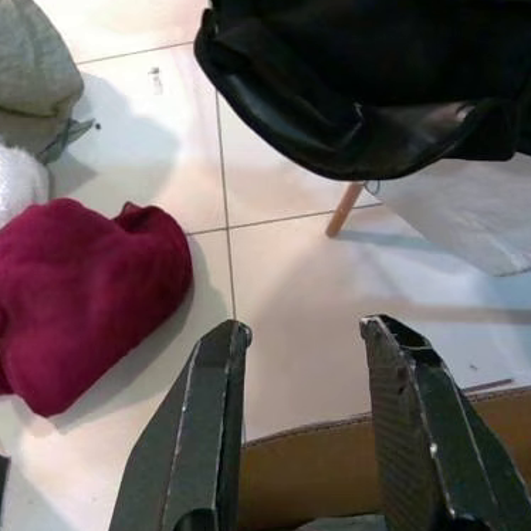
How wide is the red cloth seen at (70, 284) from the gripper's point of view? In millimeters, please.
Looks like 339 mm.
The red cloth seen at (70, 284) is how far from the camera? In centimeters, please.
Looks like 80.8 cm.
